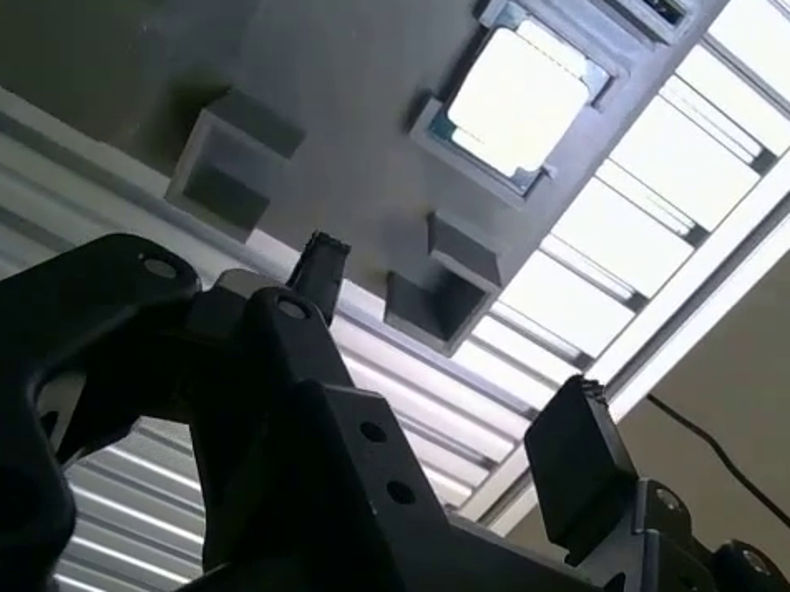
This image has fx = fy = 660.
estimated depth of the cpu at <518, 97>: 0.240 m
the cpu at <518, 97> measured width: 0.043 m
